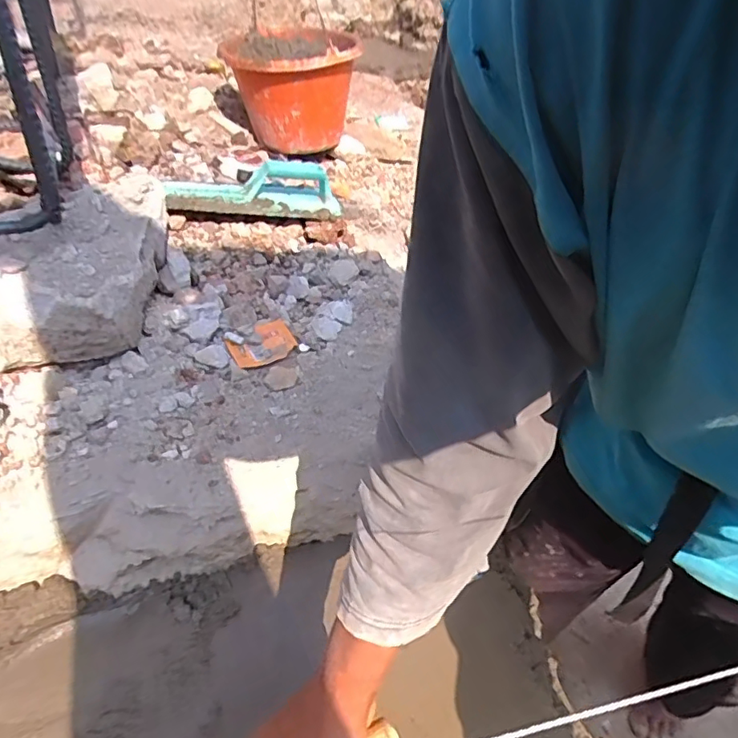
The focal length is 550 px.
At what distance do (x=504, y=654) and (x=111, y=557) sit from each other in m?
0.401

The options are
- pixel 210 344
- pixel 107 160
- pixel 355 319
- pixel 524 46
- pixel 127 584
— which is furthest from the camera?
pixel 107 160

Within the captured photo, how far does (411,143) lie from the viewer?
1215 mm

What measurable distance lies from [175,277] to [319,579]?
1.316 feet

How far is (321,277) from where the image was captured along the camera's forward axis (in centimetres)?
77.1

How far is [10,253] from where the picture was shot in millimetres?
546

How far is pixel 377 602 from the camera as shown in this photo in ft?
1.160

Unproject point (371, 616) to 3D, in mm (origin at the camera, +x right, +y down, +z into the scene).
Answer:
(2, 160, 356)

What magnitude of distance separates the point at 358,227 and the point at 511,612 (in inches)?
24.11

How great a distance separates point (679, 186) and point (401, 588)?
0.894 feet

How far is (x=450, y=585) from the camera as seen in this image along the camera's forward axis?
0.352m

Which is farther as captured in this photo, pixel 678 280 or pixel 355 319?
pixel 355 319

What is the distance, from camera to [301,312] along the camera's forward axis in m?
0.730

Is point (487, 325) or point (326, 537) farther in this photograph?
point (326, 537)

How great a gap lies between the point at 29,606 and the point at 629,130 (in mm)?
608

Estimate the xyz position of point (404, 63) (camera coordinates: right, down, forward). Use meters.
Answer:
(0.149, -1.279, 2.312)

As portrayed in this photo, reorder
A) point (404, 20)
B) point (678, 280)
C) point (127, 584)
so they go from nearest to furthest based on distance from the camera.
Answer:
point (678, 280)
point (127, 584)
point (404, 20)

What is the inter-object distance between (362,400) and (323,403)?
0.151ft

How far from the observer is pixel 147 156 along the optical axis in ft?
2.698

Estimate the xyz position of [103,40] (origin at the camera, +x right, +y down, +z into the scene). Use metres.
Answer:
(-0.503, -0.621, 1.048)

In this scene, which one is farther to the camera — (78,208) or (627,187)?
(78,208)

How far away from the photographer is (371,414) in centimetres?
63.2

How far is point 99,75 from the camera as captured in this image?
95.2cm
